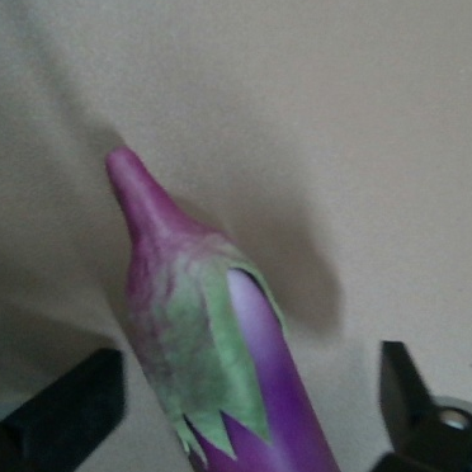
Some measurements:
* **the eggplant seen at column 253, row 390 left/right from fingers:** Right 4 millimetres.
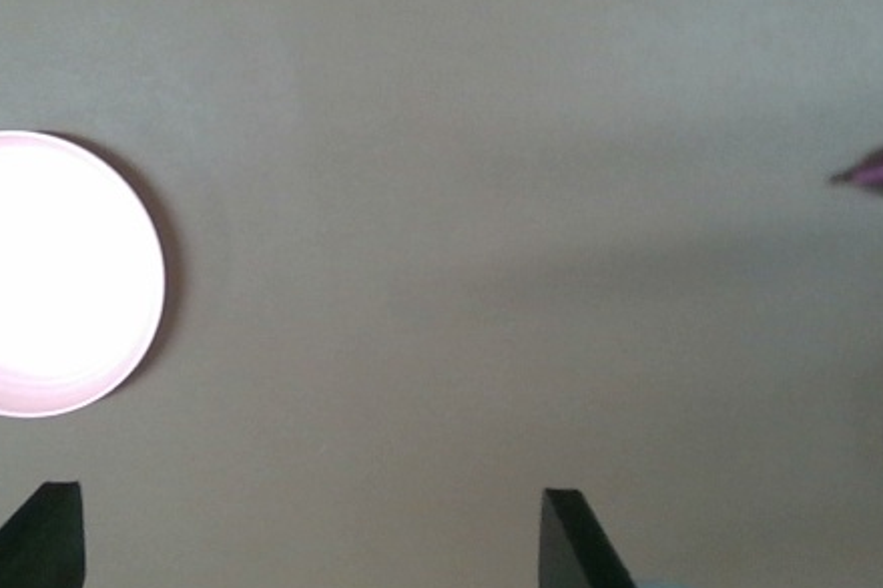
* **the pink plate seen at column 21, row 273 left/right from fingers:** Left 229 millimetres.
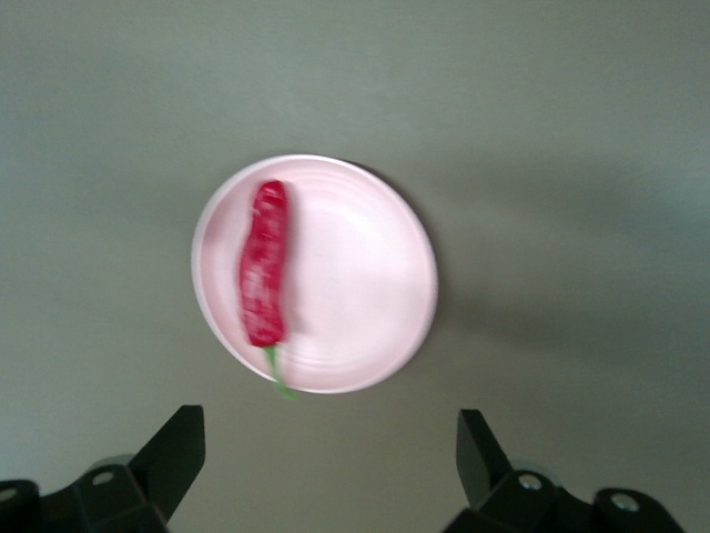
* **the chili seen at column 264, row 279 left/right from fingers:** Left 63 millimetres.
